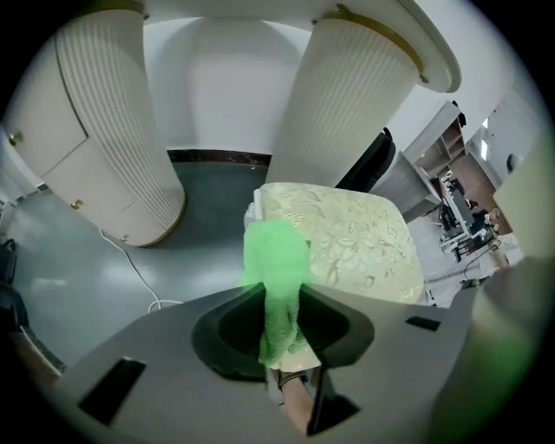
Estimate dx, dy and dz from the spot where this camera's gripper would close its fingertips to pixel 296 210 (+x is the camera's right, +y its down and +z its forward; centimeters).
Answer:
(1.6, -6.6, 6.1)

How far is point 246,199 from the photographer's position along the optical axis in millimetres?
688

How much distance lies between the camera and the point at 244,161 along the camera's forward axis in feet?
2.604

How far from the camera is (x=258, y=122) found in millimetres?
595

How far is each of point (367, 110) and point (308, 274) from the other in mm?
337

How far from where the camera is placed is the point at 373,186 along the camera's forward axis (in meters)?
1.108

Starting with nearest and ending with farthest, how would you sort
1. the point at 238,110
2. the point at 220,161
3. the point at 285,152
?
the point at 285,152 → the point at 238,110 → the point at 220,161

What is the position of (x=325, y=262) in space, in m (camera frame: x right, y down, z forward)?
(0.056, 0.050, 0.145)

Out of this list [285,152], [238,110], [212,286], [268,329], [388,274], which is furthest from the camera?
[238,110]

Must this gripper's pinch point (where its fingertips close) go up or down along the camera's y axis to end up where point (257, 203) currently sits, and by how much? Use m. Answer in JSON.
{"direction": "up", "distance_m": 0.080}

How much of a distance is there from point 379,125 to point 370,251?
0.318 m

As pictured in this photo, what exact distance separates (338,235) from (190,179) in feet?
2.617

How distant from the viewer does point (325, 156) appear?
34.9cm

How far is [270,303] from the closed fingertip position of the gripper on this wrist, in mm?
28

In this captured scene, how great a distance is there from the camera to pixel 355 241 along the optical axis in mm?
168

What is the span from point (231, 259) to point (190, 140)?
697 mm

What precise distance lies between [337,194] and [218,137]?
0.732 meters

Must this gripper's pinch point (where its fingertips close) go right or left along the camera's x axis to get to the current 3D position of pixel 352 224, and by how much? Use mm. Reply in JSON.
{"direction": "right", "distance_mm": 105}

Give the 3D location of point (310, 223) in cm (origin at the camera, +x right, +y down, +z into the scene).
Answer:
(4.3, 0.4, 16.6)

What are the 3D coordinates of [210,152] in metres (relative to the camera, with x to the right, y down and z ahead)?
(-0.408, -0.411, 0.686)

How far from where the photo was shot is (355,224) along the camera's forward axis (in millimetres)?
185

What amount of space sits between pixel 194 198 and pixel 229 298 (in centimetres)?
69.4

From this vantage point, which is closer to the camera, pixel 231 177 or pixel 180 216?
pixel 180 216

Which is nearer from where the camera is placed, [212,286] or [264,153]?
[212,286]

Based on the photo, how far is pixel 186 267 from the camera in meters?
0.456

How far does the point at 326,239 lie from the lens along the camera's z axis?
159 millimetres

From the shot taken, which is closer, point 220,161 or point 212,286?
point 212,286
